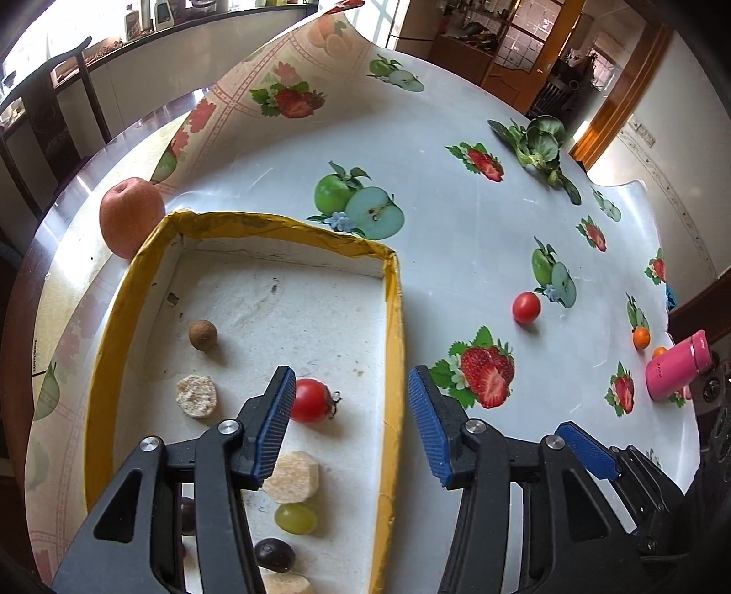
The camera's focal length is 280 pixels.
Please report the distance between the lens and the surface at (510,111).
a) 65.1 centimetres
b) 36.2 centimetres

b

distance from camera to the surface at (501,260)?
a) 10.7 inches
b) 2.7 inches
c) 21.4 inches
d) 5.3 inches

a

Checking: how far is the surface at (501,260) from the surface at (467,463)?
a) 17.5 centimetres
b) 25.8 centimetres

b

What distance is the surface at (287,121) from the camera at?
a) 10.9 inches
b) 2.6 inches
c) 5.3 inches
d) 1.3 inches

a

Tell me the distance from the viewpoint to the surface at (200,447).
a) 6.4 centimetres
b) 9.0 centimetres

a

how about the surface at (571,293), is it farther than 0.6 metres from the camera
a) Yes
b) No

b

